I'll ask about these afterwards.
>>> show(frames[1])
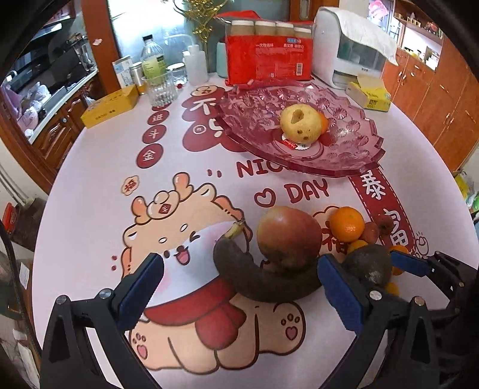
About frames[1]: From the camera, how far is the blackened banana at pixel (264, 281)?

Roughly 163 mm

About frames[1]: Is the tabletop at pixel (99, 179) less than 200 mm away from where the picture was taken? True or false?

False

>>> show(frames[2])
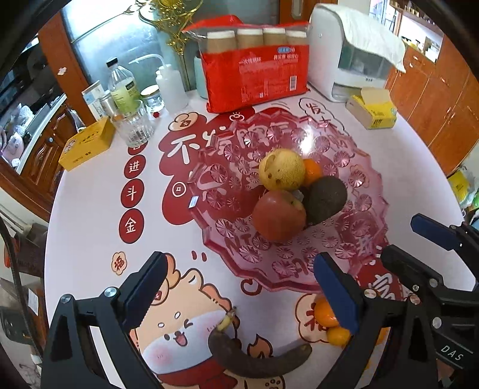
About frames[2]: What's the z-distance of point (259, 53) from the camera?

Roughly 289 mm

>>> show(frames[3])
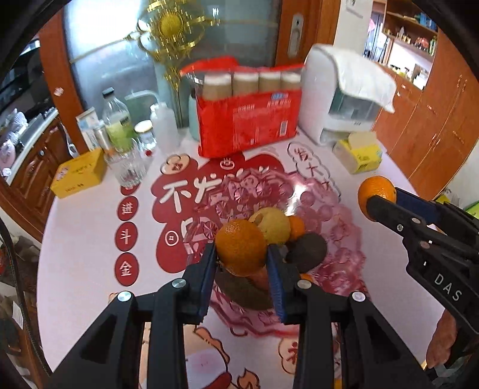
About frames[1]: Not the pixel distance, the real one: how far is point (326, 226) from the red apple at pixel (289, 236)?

Roughly 95 mm

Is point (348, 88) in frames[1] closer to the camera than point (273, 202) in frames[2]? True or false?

False

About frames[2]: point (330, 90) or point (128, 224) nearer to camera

Point (128, 224)

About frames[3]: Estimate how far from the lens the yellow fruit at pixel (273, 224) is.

Roughly 259 mm

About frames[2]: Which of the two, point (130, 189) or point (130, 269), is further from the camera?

Point (130, 189)

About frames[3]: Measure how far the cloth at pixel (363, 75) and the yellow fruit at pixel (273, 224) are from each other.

Roughly 445 mm

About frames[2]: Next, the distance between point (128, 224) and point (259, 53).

Roughly 422 mm

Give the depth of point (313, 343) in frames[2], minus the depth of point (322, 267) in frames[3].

-89 mm

